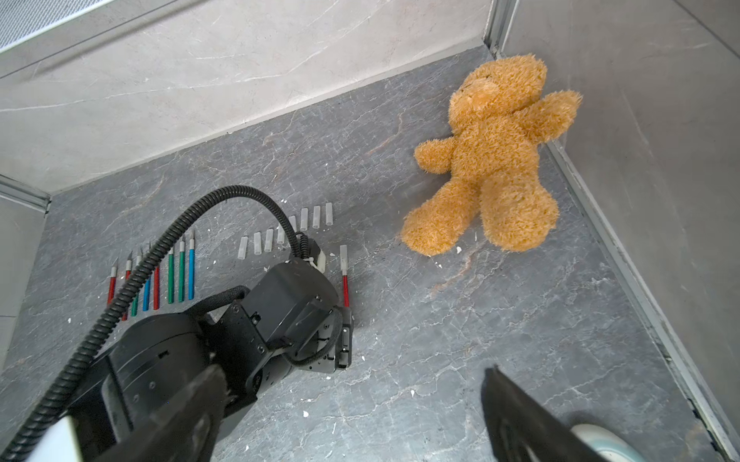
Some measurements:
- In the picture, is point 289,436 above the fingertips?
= no
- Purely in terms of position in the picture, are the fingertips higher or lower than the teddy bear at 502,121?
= lower
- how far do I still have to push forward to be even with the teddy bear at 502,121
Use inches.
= 13.2
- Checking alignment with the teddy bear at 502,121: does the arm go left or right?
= right
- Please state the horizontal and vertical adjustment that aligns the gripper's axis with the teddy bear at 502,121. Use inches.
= 8.1 to the right; 2.1 up
